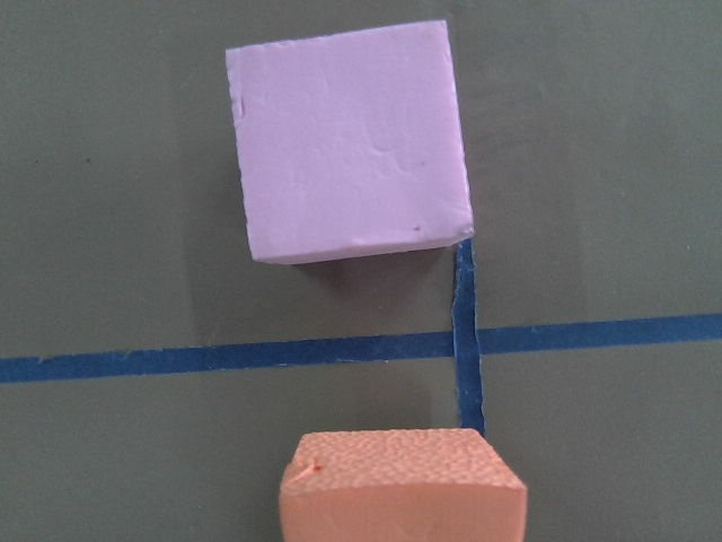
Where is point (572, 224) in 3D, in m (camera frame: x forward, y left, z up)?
(0.201, -0.081, 0.019)

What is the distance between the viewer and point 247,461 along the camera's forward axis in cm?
20.2

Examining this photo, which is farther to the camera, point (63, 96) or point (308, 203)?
point (63, 96)

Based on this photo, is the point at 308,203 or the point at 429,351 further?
the point at 429,351

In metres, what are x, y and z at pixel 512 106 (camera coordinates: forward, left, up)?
(0.202, -0.058, 0.064)

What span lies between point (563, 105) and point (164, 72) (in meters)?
0.156

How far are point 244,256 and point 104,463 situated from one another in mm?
97

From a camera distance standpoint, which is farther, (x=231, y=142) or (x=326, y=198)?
(x=231, y=142)

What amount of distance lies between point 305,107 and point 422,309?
0.091 metres

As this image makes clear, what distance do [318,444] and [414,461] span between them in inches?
1.24

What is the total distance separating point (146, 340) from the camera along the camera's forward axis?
0.204 m

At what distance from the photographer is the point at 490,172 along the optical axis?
0.202 metres

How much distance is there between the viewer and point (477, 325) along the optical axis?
0.658ft

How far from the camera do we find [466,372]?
7.89 inches

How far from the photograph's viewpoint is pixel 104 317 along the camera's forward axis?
0.205 meters

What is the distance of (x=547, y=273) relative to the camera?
0.200 metres

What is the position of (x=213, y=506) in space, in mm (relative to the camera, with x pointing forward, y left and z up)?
(202, 57, -89)

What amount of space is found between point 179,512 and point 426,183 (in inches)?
6.20

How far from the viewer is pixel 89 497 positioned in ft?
0.668

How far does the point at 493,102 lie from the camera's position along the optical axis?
0.202 m

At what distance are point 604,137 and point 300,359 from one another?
14.4 cm
